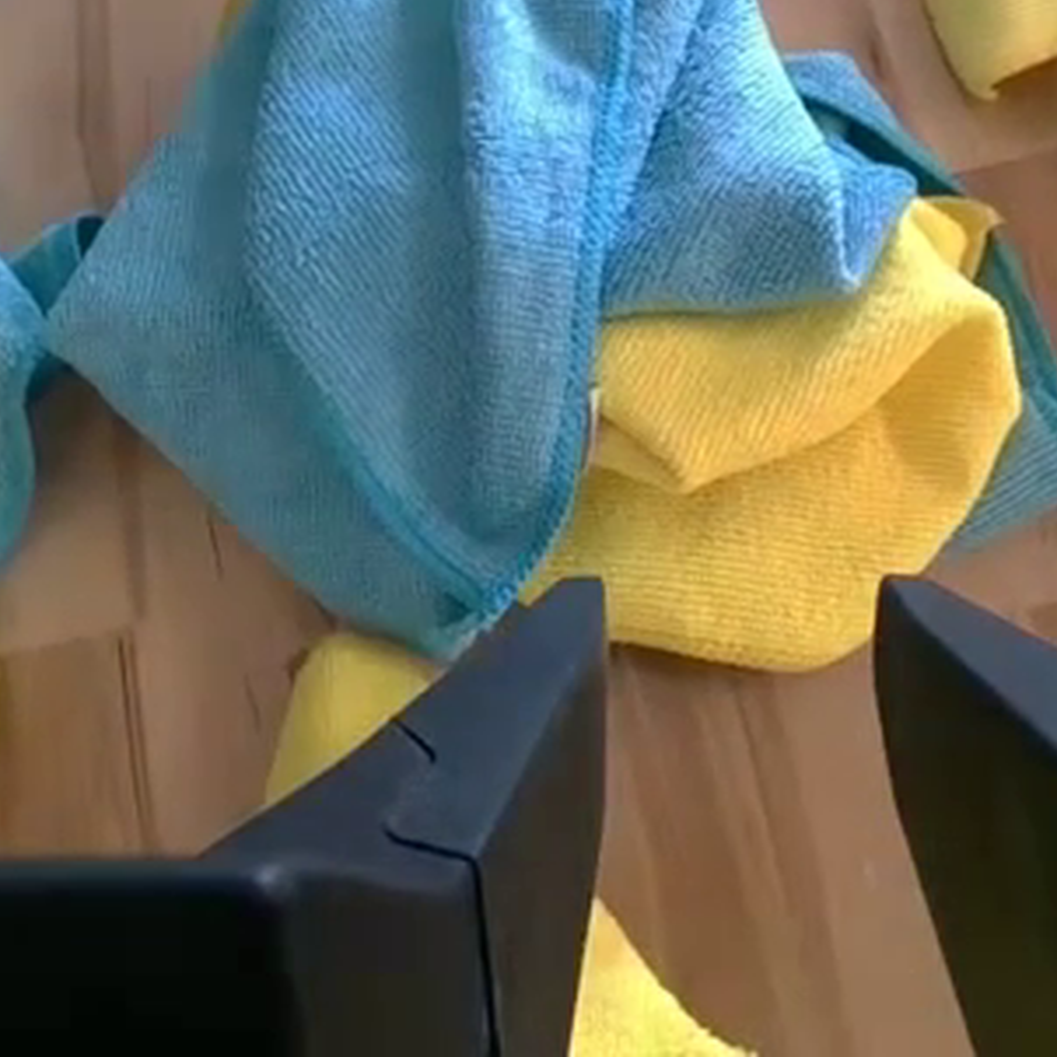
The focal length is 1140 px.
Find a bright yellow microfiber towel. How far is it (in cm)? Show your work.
Location: (806, 425)
Endpoints: (599, 363), (986, 476)
Apparent span = √((986 − 599)² + (476 − 363)²) = 403 px
Actual span ≈ 8.9 cm
Distance from the camera = focal length × actual span / apparent span = 1140 × 8.9 / 403 = 25.2 cm
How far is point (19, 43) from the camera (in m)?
0.33
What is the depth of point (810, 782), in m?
0.25
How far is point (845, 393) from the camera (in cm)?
23.3
